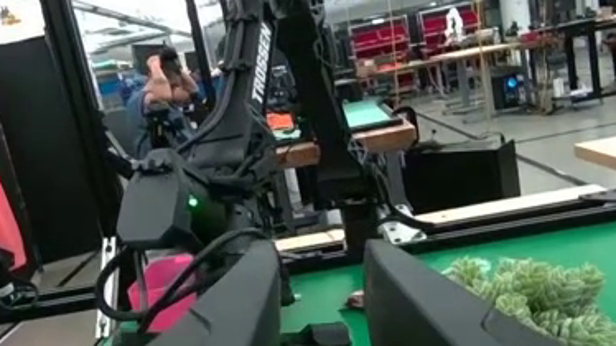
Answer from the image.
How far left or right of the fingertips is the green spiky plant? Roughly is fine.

15 centimeters to the right

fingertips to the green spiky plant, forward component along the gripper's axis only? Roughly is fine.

18 centimeters

